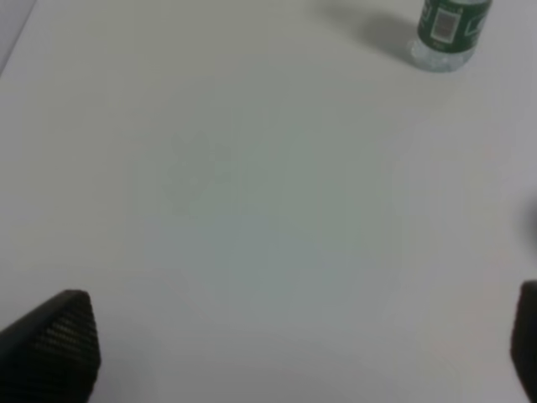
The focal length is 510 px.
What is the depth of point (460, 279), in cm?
34.2
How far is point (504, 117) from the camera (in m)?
0.442
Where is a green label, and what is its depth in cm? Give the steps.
Pixel: (450, 27)
Opposite edges: (419, 26), (482, 26)
Size in pixels = 482 - 419 = 63 px
Physical size ≈ 5.4 cm
Distance = focal length · physical size / size in pixels = 510 · 5.4 / 63 = 43.7 cm
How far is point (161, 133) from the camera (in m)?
0.432
